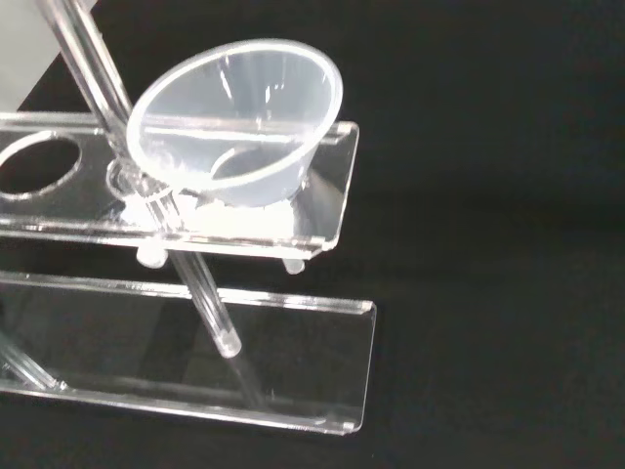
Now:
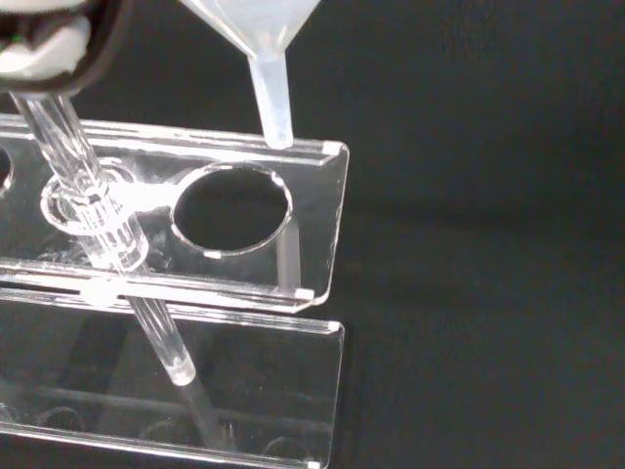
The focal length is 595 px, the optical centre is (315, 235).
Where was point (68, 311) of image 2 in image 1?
[132, 296]
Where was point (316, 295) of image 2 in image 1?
[327, 240]
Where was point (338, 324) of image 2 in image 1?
[371, 304]
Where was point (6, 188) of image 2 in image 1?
[75, 169]
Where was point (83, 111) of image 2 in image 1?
hidden
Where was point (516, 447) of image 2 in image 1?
[540, 411]
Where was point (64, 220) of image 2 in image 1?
[122, 190]
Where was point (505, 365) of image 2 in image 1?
[530, 338]
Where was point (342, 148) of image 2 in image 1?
[353, 128]
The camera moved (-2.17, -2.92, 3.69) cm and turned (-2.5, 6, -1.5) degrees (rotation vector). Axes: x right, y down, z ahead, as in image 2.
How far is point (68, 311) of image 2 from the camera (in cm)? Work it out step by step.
In image 1: (132, 296)
Lens distortion: small
With the camera's turn undone = (132, 296) rotated by (2.5, -6, 1.5) degrees = (61, 266)
Parallax in y = 266 − 311 = -45 px
Pixels from centre = 266 − 235 = 31 px
Depth = (focal length × move down − pixels from centre × move ahead) ÷ parallax = (595 × (-2.92) − 31 × 3.69) ÷ (-45) = (-1737.4 − 114.39) ÷ (-45) = -1851.79 ÷ (-45) = 41.2 cm
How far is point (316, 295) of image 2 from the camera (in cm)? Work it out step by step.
In image 1: (327, 240)
Lens distortion: small
With the camera's turn undone = (327, 240) rotated by (2.5, -6, 1.5) degrees = (265, 213)
Parallax in y = 213 − 295 = -82 px
Pixels from centre = 213 − 235 = -22 px
Depth = (focal length × move down − pixels from centre × move ahead) ÷ parallax = (595 × (-2.92) − (-22) × 3.69) ÷ (-82) = (-1737.4 − (-81.18)) ÷ (-82) = -1656.22 ÷ (-82) = 20.2 cm
